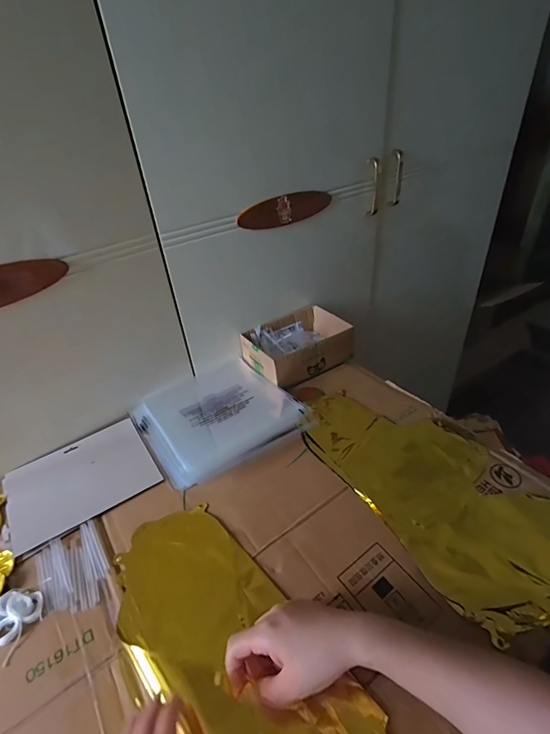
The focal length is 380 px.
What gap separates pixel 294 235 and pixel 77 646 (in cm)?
72.1

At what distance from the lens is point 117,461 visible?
59.0cm

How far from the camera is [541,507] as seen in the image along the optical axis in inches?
19.09

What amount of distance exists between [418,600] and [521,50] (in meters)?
1.17

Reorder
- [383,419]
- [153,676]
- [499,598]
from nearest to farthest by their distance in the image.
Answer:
[153,676]
[499,598]
[383,419]

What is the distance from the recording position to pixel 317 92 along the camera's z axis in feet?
2.10

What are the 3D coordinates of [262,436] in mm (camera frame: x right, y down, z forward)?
(-21, 111, 602)

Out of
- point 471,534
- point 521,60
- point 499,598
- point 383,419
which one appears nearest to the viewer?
point 499,598

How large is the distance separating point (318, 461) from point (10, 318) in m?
0.52

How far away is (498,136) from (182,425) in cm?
101.7

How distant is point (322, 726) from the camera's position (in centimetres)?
32.2

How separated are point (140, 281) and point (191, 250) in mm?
112

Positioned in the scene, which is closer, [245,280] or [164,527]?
[164,527]

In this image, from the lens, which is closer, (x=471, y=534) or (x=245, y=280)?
(x=471, y=534)

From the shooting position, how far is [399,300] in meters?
1.23

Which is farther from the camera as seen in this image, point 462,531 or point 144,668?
point 462,531

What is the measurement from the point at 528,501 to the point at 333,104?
2.253 ft

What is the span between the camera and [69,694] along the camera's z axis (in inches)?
14.10

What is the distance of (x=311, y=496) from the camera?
0.52 metres

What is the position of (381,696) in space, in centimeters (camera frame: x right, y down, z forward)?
(9.7, 30.1, 34.6)

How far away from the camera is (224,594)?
40.8cm

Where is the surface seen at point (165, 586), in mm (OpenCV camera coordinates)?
(-124, 248, 429)

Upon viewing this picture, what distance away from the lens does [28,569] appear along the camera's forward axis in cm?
45.7
